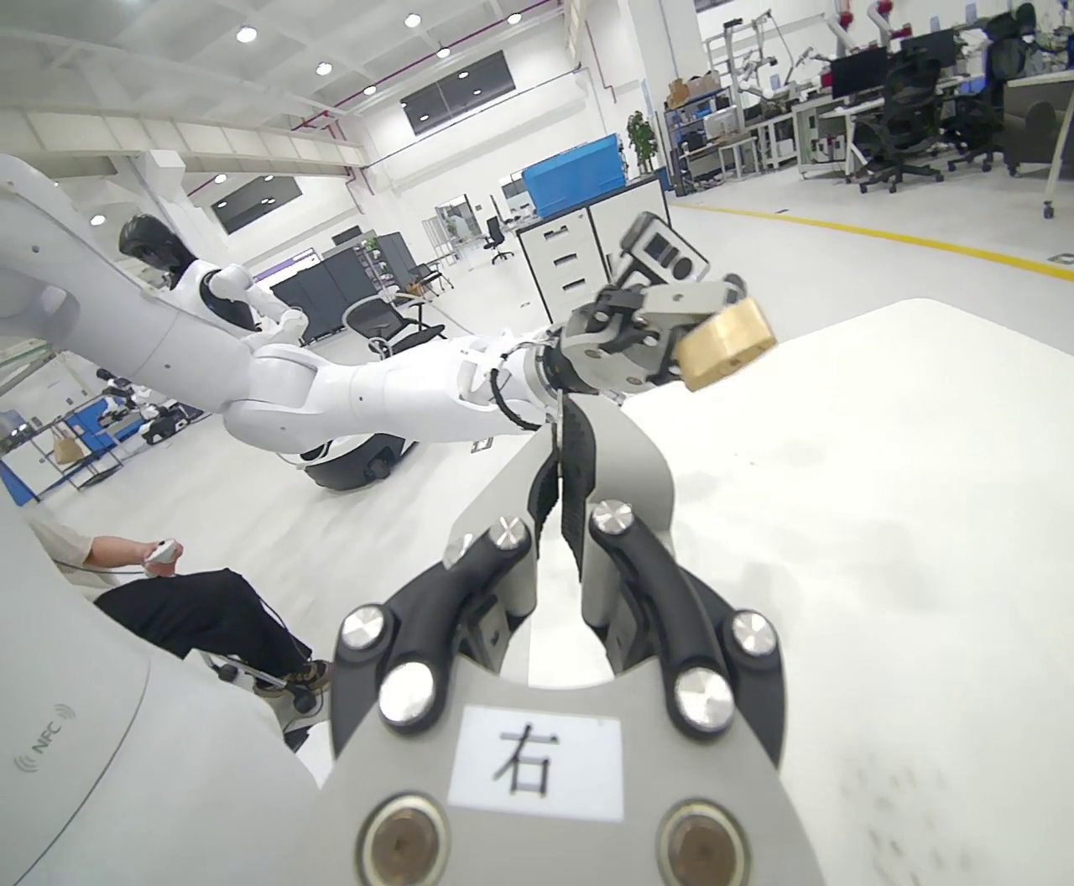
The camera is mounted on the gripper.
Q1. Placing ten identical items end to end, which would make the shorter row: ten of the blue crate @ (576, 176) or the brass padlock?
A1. the brass padlock

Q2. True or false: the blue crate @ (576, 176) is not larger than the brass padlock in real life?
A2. false

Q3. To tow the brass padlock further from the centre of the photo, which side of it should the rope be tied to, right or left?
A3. right

